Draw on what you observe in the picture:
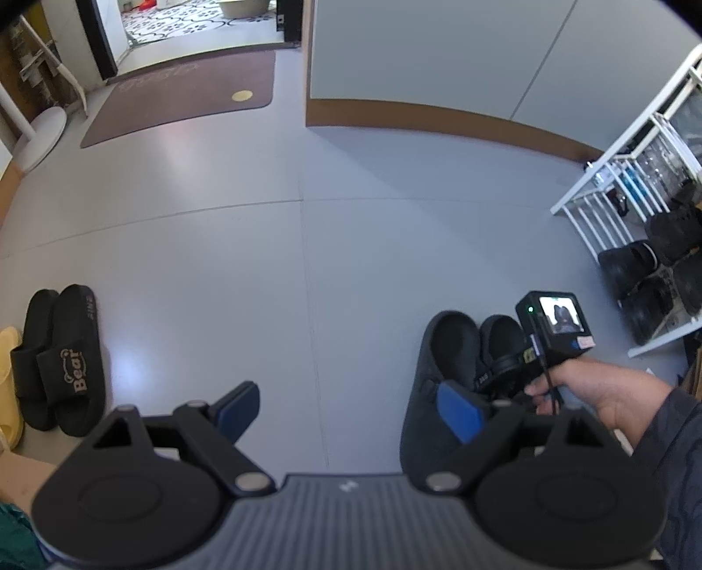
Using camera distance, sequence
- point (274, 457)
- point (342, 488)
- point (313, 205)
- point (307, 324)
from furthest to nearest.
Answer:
point (313, 205), point (307, 324), point (274, 457), point (342, 488)

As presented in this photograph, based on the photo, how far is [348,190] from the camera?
0.607 metres

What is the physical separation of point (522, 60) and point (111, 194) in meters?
0.960

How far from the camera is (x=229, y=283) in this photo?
1.705 ft

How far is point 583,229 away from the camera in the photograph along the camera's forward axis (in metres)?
0.655

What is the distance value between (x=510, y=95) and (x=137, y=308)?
904 mm

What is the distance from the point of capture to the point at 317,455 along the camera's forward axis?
0.443 m

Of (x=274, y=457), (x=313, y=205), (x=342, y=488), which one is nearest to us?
(x=342, y=488)

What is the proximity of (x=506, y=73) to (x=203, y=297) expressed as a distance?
30.16 inches

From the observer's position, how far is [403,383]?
1.619 feet

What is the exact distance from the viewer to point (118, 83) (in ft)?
2.346

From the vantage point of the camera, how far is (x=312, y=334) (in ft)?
1.659

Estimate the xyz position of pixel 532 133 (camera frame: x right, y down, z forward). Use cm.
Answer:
(49.7, -47.0, 67.9)

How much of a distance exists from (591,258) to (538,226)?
7.18 inches

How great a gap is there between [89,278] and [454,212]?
2.484 feet

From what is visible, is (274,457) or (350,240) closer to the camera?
(274,457)

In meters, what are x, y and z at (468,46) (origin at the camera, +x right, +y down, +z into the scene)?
(0.236, -0.516, 0.449)

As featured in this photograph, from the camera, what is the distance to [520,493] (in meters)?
0.052

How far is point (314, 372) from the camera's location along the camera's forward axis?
0.485 meters

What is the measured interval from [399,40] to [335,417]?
2.224ft

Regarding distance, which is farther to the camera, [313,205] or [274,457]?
[313,205]

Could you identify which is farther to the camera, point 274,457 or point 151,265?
point 151,265

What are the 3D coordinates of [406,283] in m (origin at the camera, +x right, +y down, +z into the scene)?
(0.099, -0.041, 0.552)
